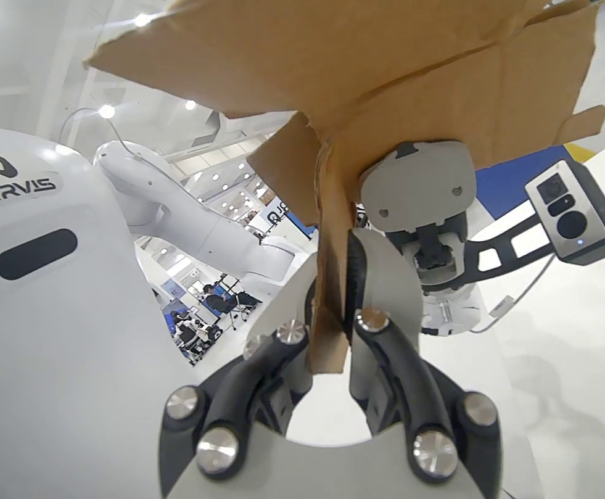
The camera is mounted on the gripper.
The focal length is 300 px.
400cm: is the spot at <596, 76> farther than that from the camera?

no

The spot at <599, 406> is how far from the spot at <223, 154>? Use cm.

710.0

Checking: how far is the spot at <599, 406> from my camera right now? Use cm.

24.5

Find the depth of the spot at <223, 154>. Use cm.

668.4

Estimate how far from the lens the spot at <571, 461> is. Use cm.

23.2

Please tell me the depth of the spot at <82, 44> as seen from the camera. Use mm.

3692

